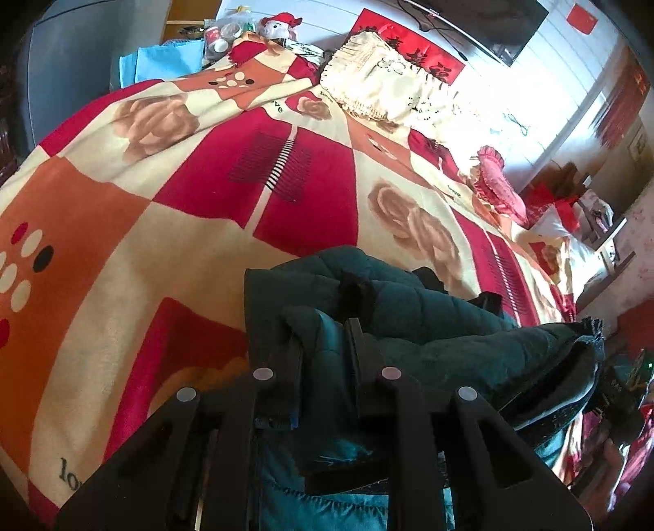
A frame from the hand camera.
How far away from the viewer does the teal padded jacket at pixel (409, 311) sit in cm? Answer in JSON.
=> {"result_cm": 19.4}
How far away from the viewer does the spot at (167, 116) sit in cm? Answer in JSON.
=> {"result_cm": 30.8}
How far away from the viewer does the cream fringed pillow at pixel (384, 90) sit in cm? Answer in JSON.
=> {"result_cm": 71.3}
